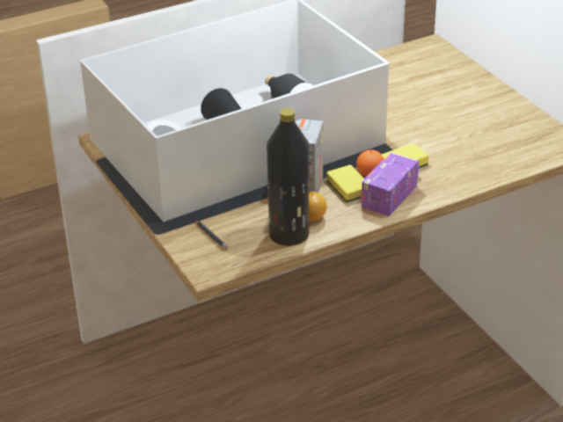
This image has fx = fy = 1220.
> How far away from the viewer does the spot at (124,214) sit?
Roughly 3.46 meters.
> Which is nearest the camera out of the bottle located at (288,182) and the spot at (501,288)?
That's the bottle located at (288,182).
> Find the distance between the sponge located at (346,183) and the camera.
Looks like 2.77 meters.
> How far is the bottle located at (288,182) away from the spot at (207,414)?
Somewhere around 1.08 meters.
